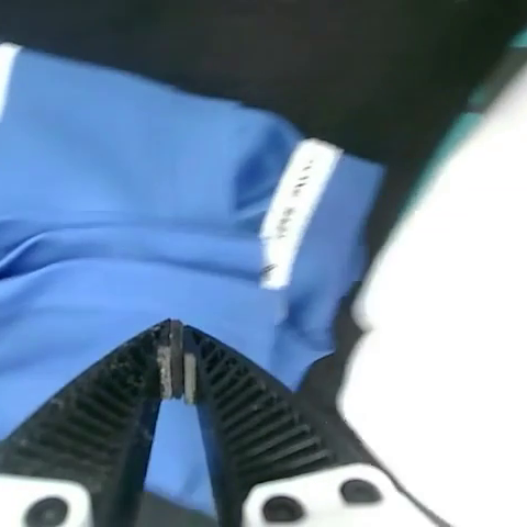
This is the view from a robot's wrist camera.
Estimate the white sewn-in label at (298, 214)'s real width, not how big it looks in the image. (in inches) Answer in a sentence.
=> The breadth of the white sewn-in label at (298, 214) is about 0.6 in.
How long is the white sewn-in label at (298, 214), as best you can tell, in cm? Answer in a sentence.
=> The estimated length of the white sewn-in label at (298, 214) is 5.1 cm.
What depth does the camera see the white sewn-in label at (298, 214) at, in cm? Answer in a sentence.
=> The camera sees the white sewn-in label at (298, 214) at a depth of 16.3 cm.
